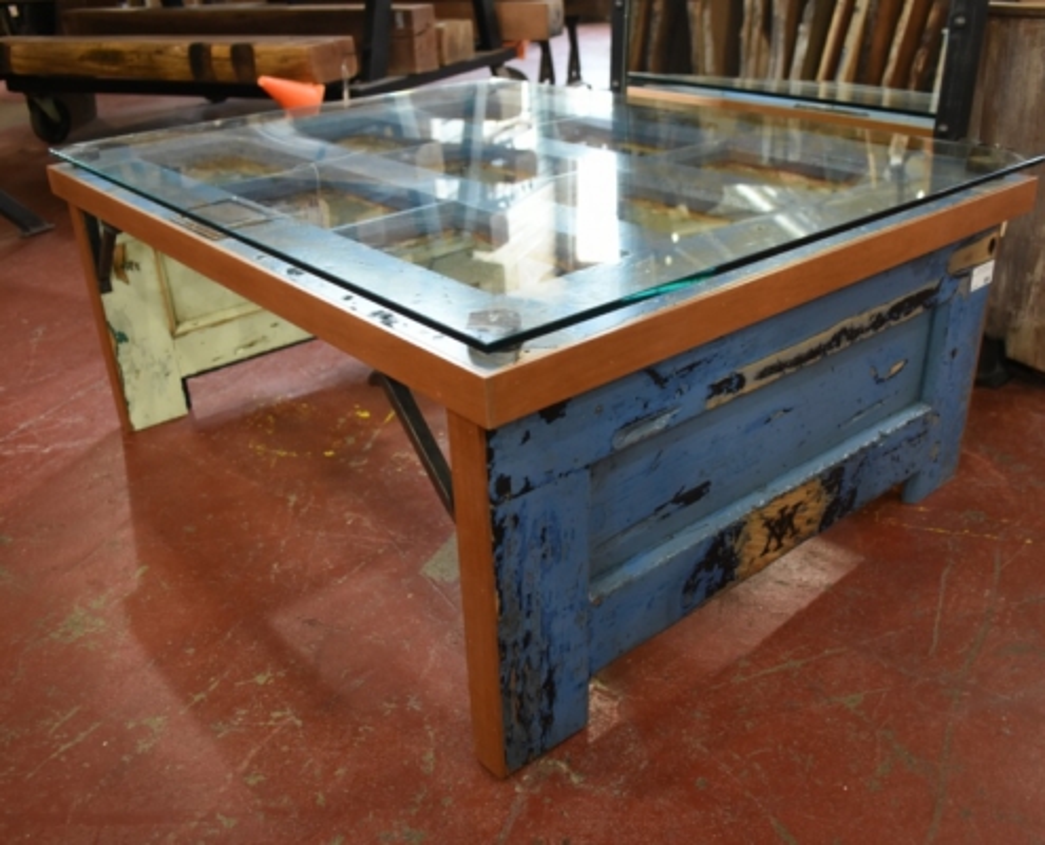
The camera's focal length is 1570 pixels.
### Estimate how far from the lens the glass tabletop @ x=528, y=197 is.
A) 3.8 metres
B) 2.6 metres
B

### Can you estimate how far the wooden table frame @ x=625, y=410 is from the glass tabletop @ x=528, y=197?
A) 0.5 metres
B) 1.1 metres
A

